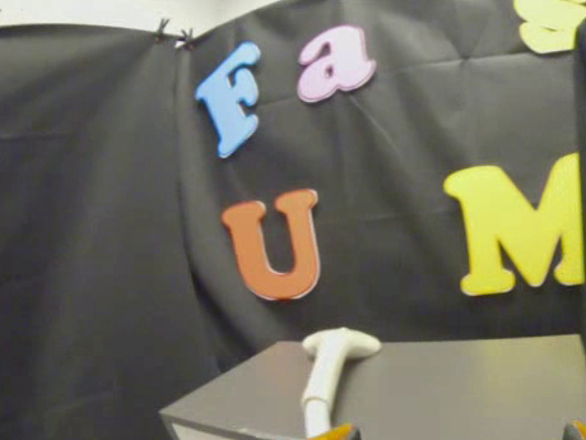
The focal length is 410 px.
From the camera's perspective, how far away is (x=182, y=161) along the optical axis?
3.785 feet

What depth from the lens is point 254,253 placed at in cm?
106.0

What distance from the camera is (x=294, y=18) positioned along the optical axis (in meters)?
1.021

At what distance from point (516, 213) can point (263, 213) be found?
605 millimetres

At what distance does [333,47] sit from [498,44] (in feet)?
1.293

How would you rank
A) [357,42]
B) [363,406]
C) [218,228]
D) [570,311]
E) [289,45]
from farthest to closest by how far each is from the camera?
[218,228], [289,45], [357,42], [570,311], [363,406]

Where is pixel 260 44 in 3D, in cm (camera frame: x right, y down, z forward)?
(-14.7, -56.0, 107.3)

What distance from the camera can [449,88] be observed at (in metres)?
0.798

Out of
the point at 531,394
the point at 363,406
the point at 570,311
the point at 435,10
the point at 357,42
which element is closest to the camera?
the point at 531,394

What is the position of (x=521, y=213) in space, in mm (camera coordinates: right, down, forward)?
(446, -22, 720)

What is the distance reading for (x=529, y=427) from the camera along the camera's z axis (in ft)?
0.889

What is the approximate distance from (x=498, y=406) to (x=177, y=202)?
40.31 inches

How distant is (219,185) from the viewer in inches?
44.44

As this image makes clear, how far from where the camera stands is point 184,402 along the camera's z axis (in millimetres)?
498

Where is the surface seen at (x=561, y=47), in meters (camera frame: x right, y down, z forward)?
(0.503, -0.447, 0.661)

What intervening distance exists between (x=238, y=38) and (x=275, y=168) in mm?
506

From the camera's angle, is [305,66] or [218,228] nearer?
[305,66]

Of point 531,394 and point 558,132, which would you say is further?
point 558,132

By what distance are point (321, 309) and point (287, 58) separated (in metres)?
0.734

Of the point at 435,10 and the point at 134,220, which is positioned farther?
the point at 134,220

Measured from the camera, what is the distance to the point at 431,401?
0.381m

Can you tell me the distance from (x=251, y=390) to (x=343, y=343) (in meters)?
0.148

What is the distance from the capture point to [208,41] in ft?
3.895
